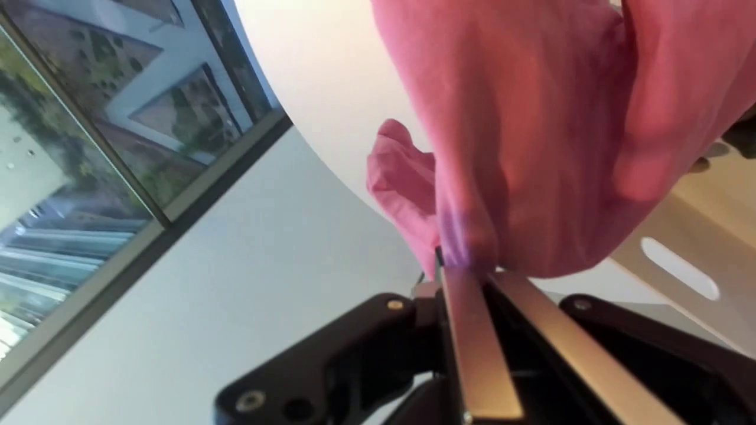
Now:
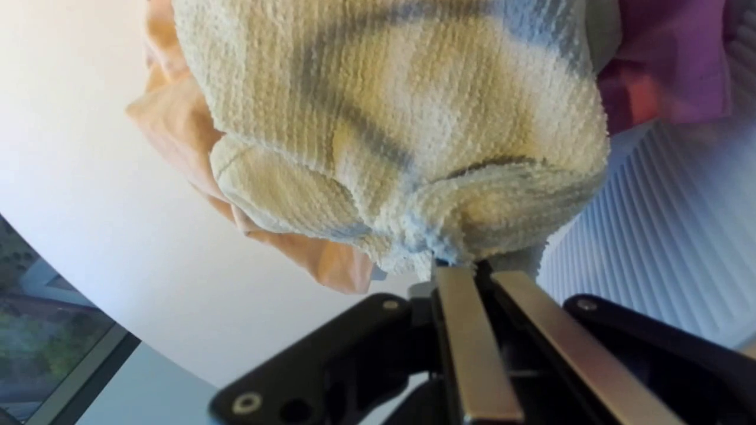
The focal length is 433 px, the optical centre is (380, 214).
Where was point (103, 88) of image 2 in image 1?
out of view
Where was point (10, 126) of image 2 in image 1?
out of view
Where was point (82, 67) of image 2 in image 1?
out of view
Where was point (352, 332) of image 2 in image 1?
on the gripper
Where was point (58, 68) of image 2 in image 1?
out of view
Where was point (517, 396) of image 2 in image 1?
on the gripper
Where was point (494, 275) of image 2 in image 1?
on the gripper
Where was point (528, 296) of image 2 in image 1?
on the gripper
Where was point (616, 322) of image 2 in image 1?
on the gripper
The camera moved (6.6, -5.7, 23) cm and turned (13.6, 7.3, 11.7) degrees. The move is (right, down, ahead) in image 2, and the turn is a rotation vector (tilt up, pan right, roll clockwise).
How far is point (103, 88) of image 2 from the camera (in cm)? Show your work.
In image 1: out of view, so can't triangulate
Depth ≈ 32.1 cm
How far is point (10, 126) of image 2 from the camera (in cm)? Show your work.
In image 1: out of view, so can't triangulate
Depth ≈ 36.7 cm
